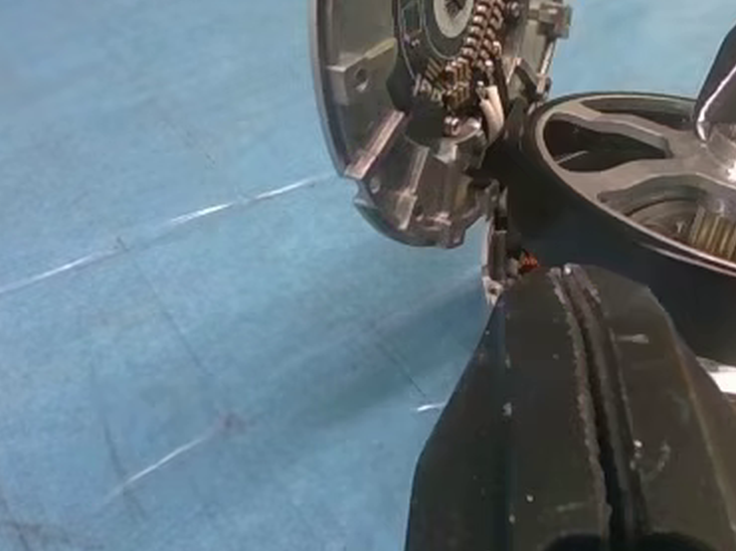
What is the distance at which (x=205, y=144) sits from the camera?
9.79 inches

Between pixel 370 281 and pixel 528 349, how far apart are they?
0.416 ft

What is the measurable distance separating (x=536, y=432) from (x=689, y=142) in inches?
3.71

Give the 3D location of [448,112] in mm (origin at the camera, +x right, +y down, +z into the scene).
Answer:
(14, -28, 135)

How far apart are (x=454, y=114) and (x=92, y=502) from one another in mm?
102

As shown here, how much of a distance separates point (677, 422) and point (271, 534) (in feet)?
0.34

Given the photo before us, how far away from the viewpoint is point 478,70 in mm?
138

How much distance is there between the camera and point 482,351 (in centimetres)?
8.0

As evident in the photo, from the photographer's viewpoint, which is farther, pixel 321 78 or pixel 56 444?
pixel 56 444

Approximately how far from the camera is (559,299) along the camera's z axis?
8.4 centimetres

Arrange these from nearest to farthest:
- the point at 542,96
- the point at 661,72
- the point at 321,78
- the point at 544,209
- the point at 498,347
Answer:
the point at 498,347 < the point at 321,78 < the point at 544,209 < the point at 542,96 < the point at 661,72

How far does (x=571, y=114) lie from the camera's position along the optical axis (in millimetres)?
148

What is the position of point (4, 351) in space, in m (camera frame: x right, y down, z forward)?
(-0.082, 0.017, 0.193)

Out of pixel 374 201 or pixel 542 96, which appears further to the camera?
pixel 542 96

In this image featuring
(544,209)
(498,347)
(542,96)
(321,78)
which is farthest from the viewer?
(542,96)

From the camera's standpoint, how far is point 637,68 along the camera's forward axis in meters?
0.26

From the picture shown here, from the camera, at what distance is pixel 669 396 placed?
67 millimetres

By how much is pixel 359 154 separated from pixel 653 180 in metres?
0.05

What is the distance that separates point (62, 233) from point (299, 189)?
0.06 metres

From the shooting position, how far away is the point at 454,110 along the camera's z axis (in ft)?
0.45

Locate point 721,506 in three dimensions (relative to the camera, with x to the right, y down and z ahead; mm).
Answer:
(27, 18, 58)

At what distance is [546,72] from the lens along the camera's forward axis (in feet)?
0.51
